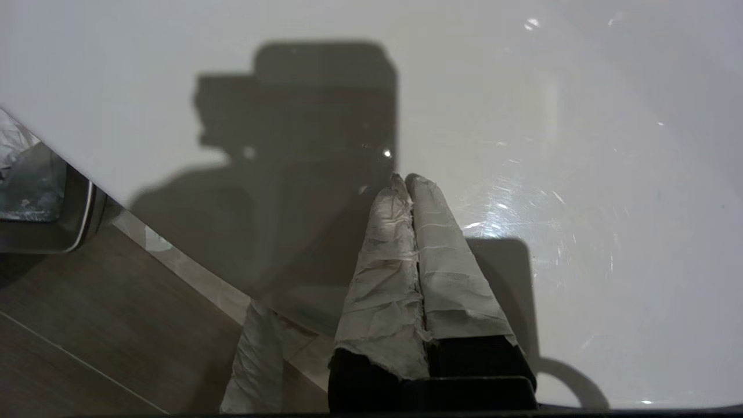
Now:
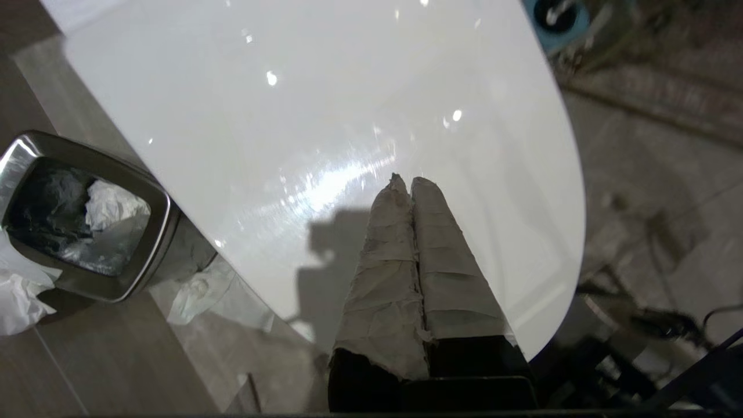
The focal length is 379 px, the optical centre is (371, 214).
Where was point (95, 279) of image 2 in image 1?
[29, 231]
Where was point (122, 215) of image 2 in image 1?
[31, 140]
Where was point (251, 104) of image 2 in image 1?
out of view
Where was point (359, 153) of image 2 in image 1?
out of view
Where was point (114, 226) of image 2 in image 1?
[24, 157]
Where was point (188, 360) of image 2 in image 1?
[185, 282]
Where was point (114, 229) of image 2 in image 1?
[25, 161]
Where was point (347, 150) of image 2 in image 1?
out of view
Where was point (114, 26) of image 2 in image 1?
out of view
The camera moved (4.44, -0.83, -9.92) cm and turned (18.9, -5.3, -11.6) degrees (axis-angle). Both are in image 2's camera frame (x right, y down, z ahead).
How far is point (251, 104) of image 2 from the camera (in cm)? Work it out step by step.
Same point in image 1: out of view, so can't triangulate
Estimated depth ≈ 35.2 cm
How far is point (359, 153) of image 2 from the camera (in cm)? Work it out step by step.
Same point in image 1: out of view, so can't triangulate
Estimated depth ≈ 35.9 cm
